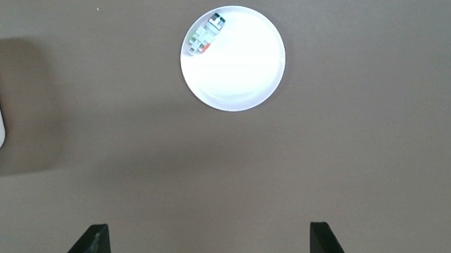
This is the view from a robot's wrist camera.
### I'd like the distance from the camera to the white plate. Report lengths in centimeters.
61.6

### How wide must the gripper open to fit around the white plate, in centimeters?
18.5

